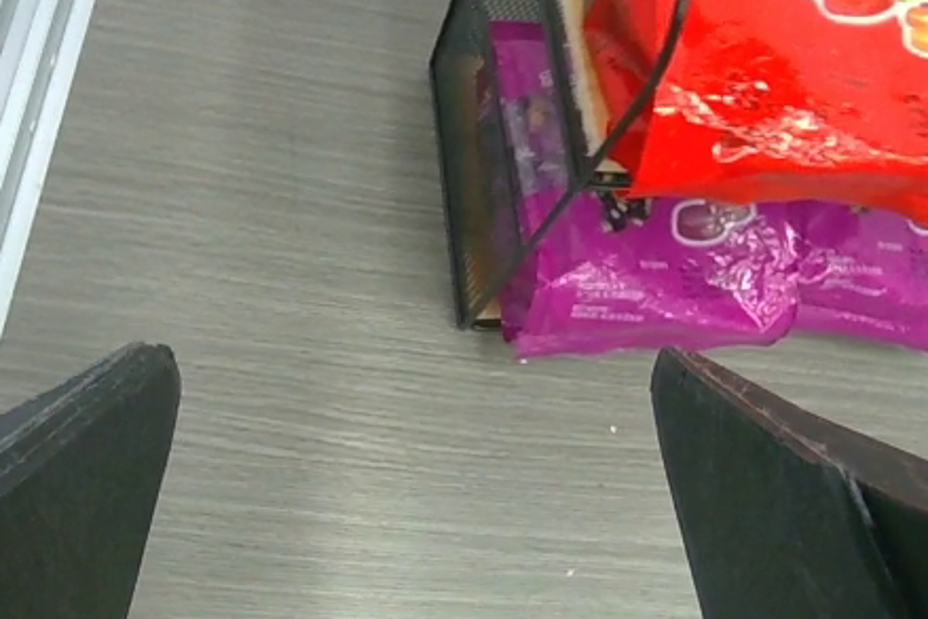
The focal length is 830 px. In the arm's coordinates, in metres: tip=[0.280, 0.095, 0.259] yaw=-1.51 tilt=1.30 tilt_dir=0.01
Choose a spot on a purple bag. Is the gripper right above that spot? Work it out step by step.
Purple bag: at (882, 277)
Spot straight below the gripper: (313, 522)
Offset right in the picture ≈ 0.264 m
Offset up in the picture ≈ 0.112 m
Picture right, in the arm's axes = (cos(yaw), sin(yaw)) = (cos(-1.51), sin(-1.51)) = (0.061, -0.998)
Picture up, in the arm's axes = (-sin(yaw), cos(yaw)) = (0.998, 0.061)
Move = offset right × picture right + offset up × picture up = 0.264 × (0.061, -0.998) + 0.112 × (0.998, 0.061) = (0.128, -0.257) m
New position = tip + move = (0.280, 0.095) + (0.128, -0.257) = (0.408, -0.162) m
Distance to move = √(0.128² + (-0.257)²) = 0.287 m
Lined up (within 0.02 m)? 0.287 ≥ 0.02, so no
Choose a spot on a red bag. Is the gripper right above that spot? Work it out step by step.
Red bag: at (848, 66)
Spot straight below the gripper: (313, 522)
Offset right in the picture ≈ 0.131 m
Offset up in the picture ≈ 0.103 m
Picture right, in the arm's axes = (cos(yaw), sin(yaw)) = (cos(-1.51), sin(-1.51)) = (0.061, -0.998)
Picture up, in the arm's axes = (-sin(yaw), cos(yaw)) = (0.998, 0.061)
Move = offset right × picture right + offset up × picture up = 0.131 × (0.061, -0.998) + 0.103 × (0.998, 0.061) = (0.111, -0.124) m
New position = tip + move = (0.280, 0.095) + (0.111, -0.124) = (0.391, -0.029) m
Distance to move = √(0.111² + (-0.124)²) = 0.166 m
Lined up (within 0.02 m)? 0.166 ≥ 0.02, so no
